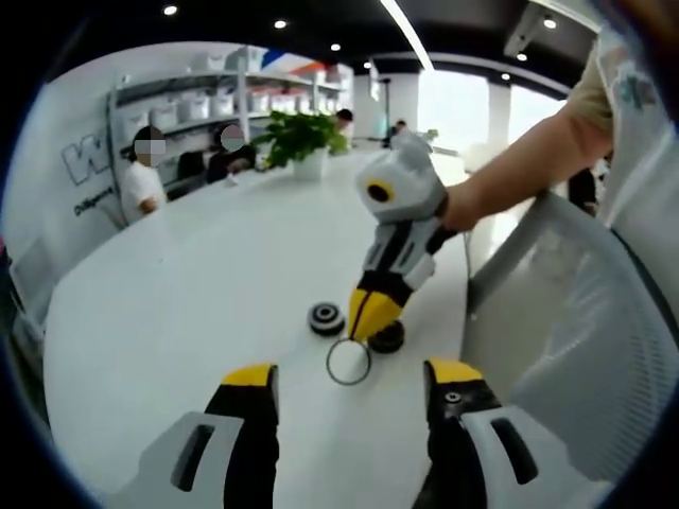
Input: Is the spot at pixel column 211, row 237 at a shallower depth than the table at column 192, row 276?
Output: nope
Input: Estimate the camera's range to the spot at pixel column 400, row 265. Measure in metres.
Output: 0.196 metres
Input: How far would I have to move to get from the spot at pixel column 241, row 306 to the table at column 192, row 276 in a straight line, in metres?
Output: 0.154 metres
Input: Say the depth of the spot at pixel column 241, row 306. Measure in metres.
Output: 0.289 metres
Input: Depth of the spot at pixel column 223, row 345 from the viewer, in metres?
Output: 0.233 metres
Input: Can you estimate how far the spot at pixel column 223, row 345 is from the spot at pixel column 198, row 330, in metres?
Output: 0.053 metres
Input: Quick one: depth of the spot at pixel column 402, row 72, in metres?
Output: 3.871 metres
